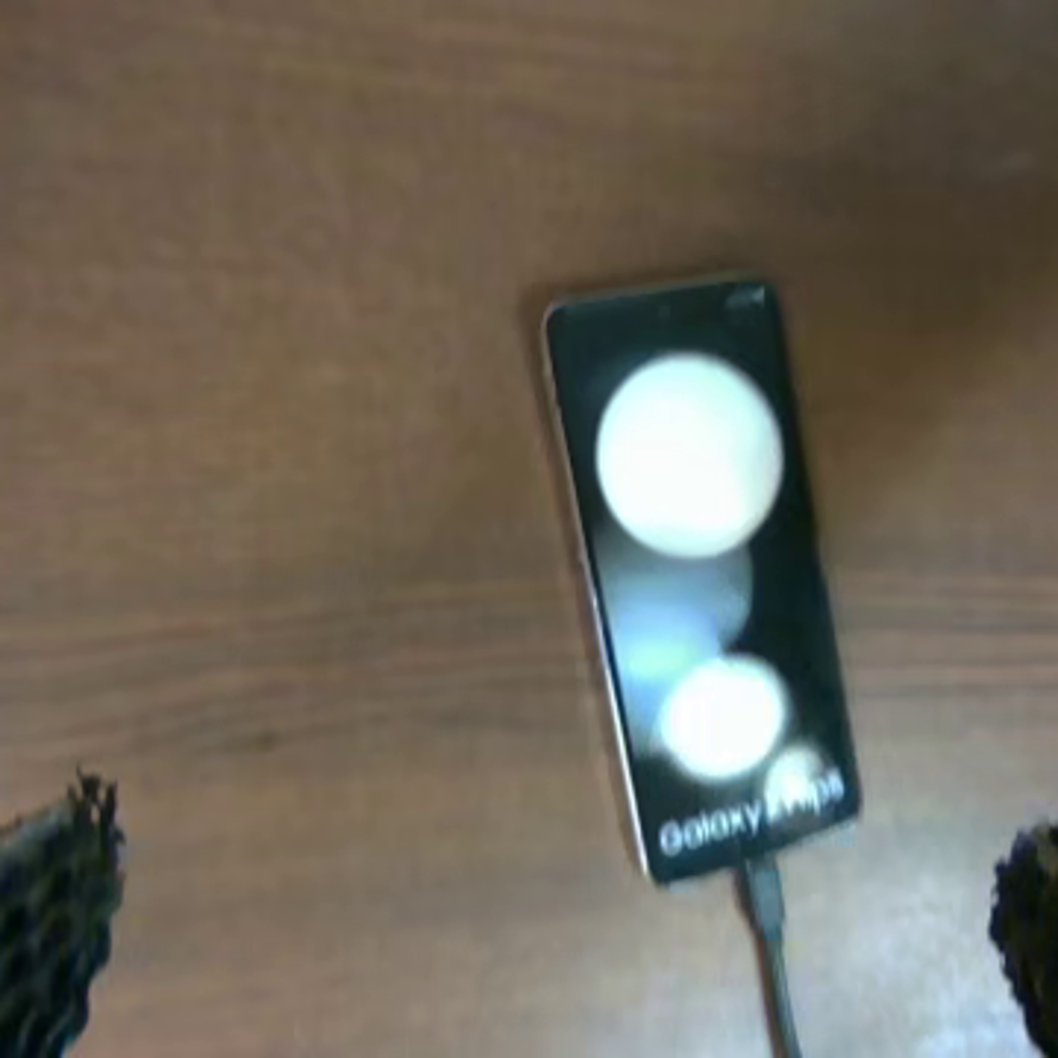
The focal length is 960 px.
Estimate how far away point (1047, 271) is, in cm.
30.7
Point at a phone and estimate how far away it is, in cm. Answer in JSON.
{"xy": [671, 377], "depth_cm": 25.9}
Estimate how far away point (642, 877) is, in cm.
26.5
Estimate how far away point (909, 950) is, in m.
0.293
